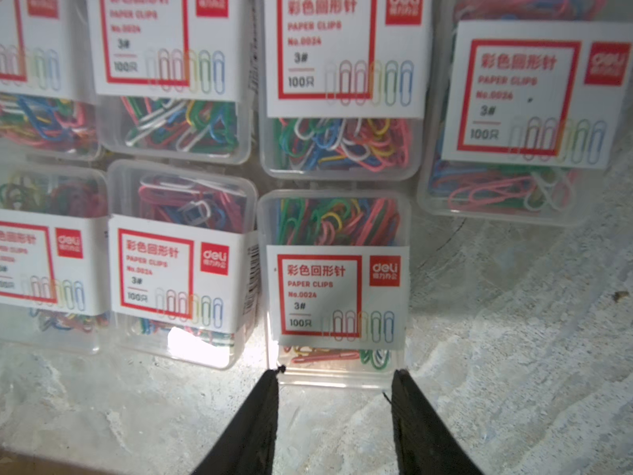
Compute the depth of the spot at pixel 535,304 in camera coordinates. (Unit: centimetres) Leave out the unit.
10.6

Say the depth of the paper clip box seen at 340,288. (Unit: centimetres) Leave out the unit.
9.0

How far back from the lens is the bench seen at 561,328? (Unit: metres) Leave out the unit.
0.107

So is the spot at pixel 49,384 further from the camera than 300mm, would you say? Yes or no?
no

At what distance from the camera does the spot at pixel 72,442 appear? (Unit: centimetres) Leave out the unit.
15.8

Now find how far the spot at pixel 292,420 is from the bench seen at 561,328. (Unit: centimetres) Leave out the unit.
12.8

